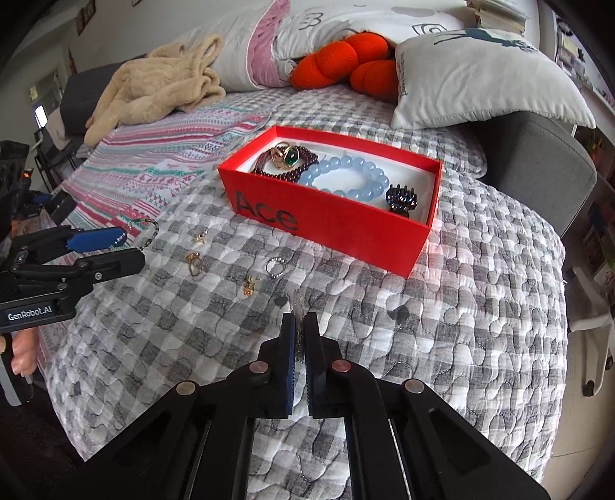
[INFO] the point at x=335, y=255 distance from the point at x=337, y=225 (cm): 3.1
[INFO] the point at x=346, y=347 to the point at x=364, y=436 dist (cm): 10.0
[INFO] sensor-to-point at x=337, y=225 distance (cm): 17.1
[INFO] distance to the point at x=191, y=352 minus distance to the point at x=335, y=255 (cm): -4.5
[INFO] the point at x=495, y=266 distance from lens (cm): 16.8
